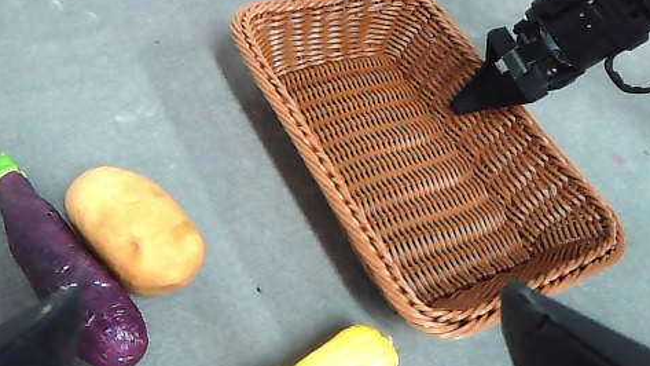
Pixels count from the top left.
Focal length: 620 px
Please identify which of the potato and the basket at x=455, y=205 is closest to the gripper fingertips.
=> Closest is the potato.
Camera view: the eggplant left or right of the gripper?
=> The answer is left.
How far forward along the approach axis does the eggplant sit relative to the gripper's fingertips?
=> About 20.5 cm, forward only.
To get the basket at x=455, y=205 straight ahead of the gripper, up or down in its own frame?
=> Move down.
